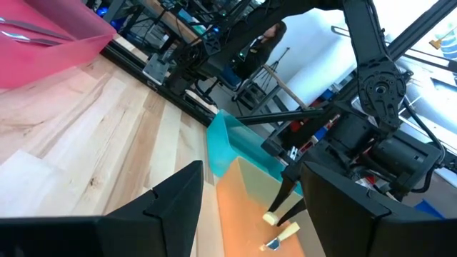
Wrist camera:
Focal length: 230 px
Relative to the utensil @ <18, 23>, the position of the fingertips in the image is lower.
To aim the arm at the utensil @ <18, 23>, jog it 33 cm left and 9 cm up.
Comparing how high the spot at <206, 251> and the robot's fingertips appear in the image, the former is lower.
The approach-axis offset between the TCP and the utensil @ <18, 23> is 29 cm.
